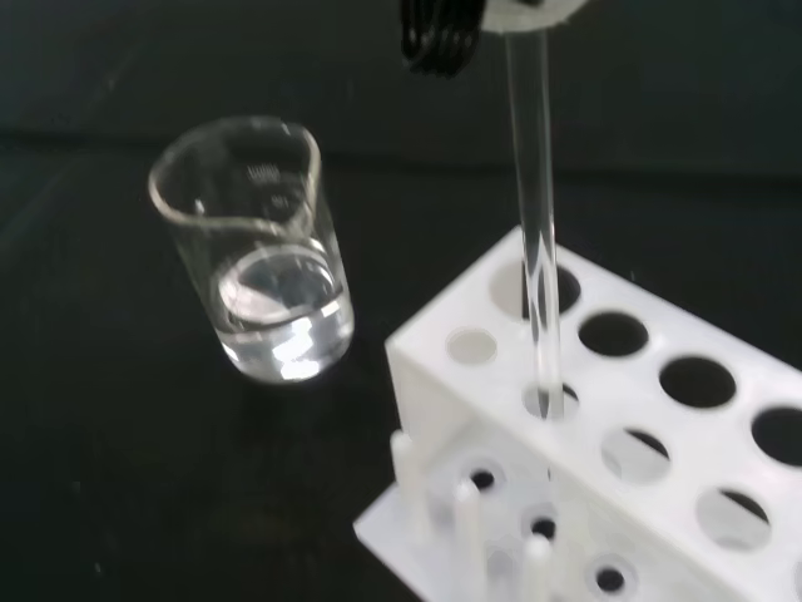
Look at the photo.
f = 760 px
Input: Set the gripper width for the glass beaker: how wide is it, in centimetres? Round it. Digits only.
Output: 6
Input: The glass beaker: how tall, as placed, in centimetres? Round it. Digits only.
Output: 10
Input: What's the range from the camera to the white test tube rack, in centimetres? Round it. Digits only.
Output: 25
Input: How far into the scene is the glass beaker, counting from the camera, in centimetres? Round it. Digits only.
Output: 35
